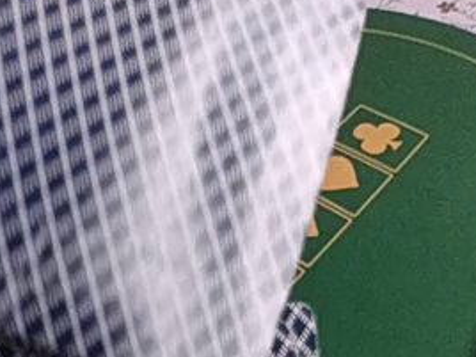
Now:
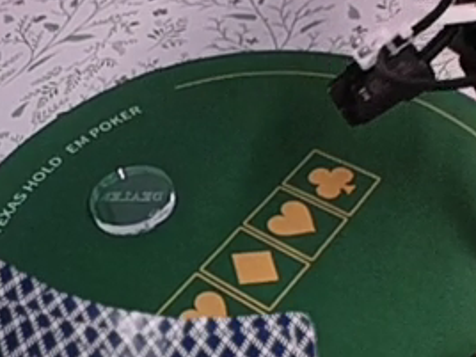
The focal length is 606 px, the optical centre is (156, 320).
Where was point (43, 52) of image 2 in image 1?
hidden
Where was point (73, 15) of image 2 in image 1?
out of view
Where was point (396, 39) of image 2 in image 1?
moved
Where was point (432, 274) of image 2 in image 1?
out of view
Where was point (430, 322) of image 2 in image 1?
out of view
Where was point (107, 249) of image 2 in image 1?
hidden
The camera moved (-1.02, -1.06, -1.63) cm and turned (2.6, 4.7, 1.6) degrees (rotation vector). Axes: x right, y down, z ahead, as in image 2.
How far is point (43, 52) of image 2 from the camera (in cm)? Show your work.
In image 1: hidden, so can't triangulate
Depth by eye ≈ 58.1 cm
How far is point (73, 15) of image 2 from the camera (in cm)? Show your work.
In image 1: out of view, so can't triangulate
Depth by eye ≈ 61.8 cm
